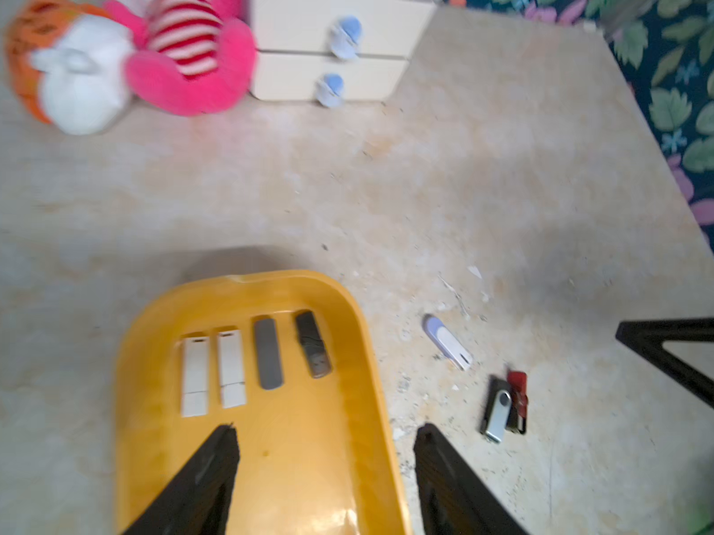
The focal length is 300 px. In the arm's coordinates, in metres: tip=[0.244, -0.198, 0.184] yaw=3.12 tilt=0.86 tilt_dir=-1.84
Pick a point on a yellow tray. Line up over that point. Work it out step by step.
Yellow tray: at (316, 482)
Spot straight below the gripper: (278, 407)
Gap right in the image ~ 0.034 m
Gap up in the image ~ -0.053 m
Image right, in the arm's axes = (cos(yaw), sin(yaw)) = (cos(3.12), sin(3.12)) = (-1.000, 0.022)
Image up, in the arm's axes = (-sin(yaw), cos(yaw)) = (-0.022, -1.000)
Move = gap right * image right + gap up * image up = 0.034 * (-1.000, 0.022) + (-0.053) * (-0.022, -1.000) = (-0.033, 0.054) m
New position = tip + move = (0.244, -0.198) + (-0.033, 0.054) = (0.211, -0.144) m
Distance to move = sqrt((-0.033)**2 + 0.054**2) = 0.063 m
Already lined up (within 0.02 m)? 0.063 >= 0.02, so no
